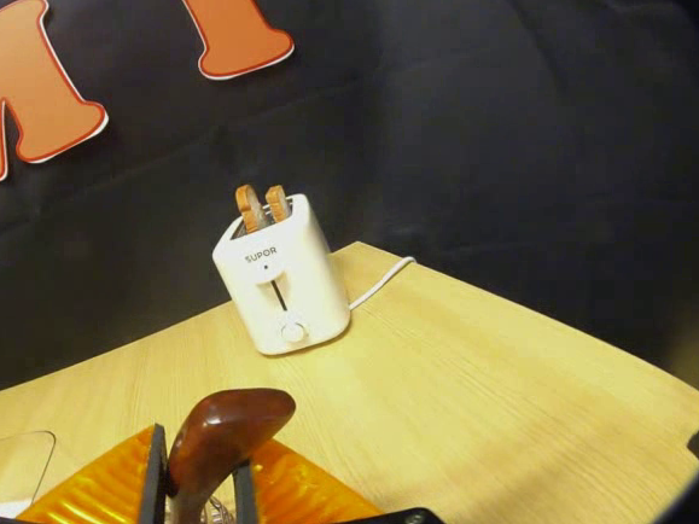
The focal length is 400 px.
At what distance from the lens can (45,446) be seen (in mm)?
342

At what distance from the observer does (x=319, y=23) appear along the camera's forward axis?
51.7 cm

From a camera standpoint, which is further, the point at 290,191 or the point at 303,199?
the point at 290,191

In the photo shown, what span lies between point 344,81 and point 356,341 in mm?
444

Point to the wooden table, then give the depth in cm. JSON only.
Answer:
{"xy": [504, 419], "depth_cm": 28.1}

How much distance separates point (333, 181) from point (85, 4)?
1.677 feet

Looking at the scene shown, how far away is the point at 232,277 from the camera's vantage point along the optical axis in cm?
41.4

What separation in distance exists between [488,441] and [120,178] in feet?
1.886

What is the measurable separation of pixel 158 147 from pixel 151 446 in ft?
1.656

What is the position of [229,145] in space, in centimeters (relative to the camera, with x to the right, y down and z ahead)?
(-16.7, -19.8, 53.3)

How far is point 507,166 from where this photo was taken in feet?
2.077

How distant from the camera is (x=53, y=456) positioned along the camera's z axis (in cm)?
31.9

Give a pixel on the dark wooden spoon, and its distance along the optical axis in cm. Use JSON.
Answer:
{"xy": [229, 419], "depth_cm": 9.0}

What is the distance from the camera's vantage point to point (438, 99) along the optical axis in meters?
0.593

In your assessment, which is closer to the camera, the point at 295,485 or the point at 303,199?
the point at 295,485

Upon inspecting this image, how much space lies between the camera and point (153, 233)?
531 mm

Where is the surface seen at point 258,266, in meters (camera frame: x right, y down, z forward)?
(-0.095, 0.005, 0.402)

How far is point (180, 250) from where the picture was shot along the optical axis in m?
0.561

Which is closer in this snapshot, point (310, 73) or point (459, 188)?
point (310, 73)

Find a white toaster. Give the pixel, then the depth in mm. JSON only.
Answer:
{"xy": [281, 280], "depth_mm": 414}
